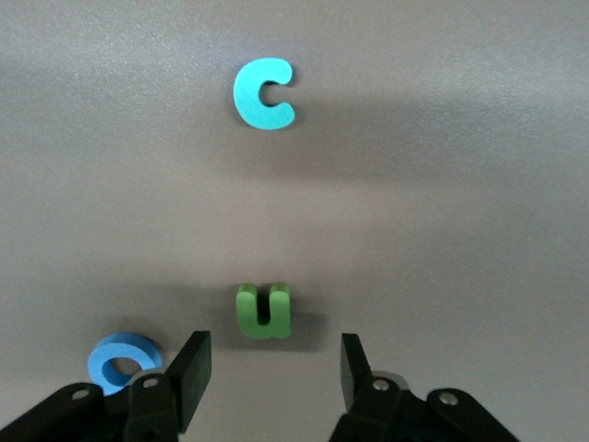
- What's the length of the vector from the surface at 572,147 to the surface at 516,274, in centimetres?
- about 5.9 centimetres
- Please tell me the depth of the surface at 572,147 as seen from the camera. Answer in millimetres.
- about 146 millimetres
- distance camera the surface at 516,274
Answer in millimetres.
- about 164 millimetres
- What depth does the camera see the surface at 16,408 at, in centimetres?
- about 17.9 centimetres
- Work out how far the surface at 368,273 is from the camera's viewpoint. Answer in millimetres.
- about 161 millimetres
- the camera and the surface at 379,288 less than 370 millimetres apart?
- yes
